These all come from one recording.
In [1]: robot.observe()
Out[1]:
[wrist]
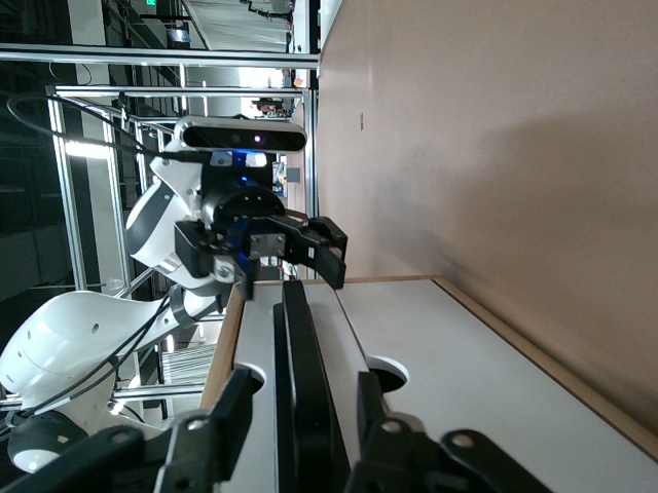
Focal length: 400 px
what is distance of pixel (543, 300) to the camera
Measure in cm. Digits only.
24.5
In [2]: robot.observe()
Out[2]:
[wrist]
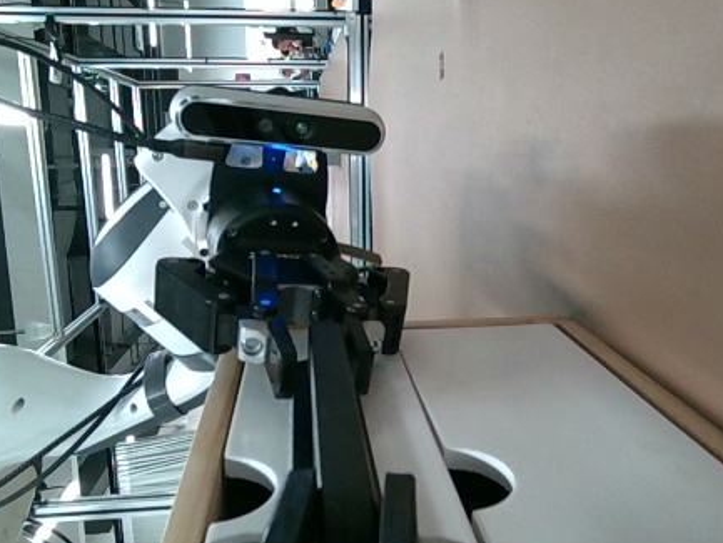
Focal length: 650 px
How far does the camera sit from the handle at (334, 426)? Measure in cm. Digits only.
18.2
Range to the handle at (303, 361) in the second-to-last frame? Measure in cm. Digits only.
17.3
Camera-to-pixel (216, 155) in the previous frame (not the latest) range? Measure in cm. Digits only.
33.1
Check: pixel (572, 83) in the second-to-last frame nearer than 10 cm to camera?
no
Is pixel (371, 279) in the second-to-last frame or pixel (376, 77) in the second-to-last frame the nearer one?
pixel (371, 279) in the second-to-last frame
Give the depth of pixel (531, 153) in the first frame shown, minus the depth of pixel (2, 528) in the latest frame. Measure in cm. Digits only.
-28.7
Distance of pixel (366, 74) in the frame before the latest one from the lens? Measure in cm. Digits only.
67.2
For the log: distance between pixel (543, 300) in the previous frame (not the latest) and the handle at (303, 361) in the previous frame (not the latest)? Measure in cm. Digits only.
16.2
